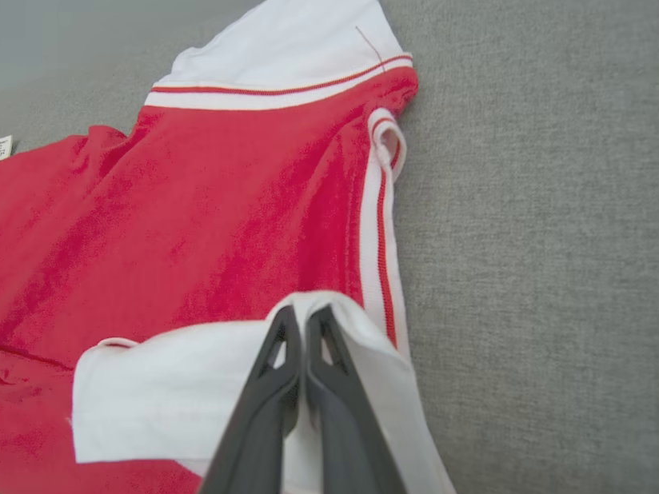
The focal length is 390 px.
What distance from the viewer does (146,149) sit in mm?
210

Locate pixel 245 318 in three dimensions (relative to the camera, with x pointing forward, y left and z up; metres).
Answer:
(0.158, 0.035, -0.030)

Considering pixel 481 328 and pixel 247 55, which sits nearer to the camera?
pixel 481 328

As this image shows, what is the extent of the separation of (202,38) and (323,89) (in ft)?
0.489

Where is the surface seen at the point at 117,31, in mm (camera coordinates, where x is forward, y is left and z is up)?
(619, 335, 341)

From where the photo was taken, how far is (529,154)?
6.06 inches

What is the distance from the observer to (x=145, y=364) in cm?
13.0

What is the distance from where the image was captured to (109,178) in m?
0.211

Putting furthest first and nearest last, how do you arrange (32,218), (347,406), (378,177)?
(32,218), (378,177), (347,406)

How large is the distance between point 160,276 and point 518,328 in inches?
5.98

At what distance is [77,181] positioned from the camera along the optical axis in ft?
0.779

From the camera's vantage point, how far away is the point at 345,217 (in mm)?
158

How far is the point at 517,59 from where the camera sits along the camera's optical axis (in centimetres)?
17.7

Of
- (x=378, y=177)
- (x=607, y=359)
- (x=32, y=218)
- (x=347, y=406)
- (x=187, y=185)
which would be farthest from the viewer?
(x=32, y=218)

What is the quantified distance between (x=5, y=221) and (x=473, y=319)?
298 millimetres

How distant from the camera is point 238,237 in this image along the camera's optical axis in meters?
0.171

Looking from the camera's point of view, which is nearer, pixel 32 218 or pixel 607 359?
pixel 607 359

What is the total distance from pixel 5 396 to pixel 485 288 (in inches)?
9.29

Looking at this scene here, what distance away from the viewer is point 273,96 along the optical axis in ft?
0.659

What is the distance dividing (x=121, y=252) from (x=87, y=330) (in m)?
0.044

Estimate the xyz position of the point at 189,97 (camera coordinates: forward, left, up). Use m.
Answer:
(0.220, 0.078, 0.083)

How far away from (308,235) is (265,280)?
26 mm

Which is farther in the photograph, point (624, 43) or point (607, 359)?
point (624, 43)
